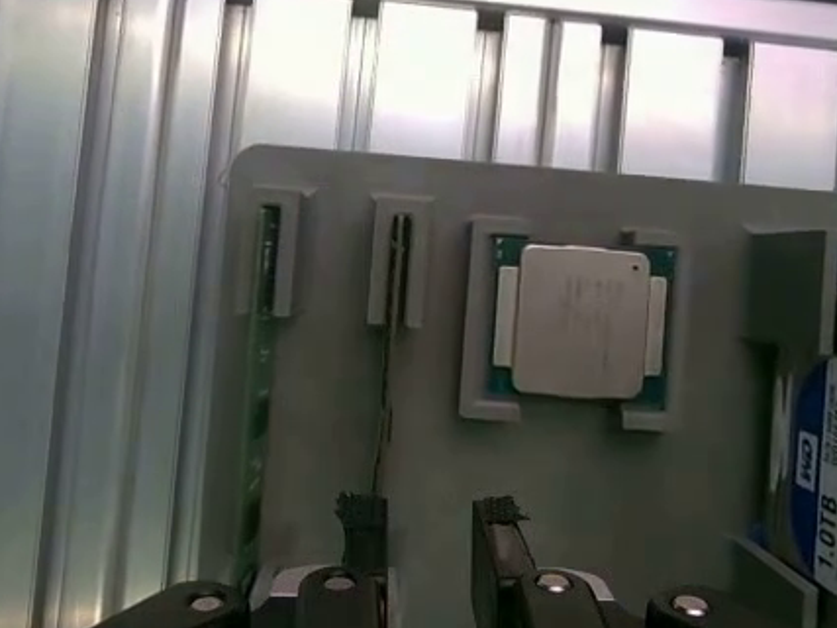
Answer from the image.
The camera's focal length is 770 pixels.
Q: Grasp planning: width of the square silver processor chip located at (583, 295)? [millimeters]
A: 37mm
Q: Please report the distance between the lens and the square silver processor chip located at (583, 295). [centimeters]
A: 22.1cm
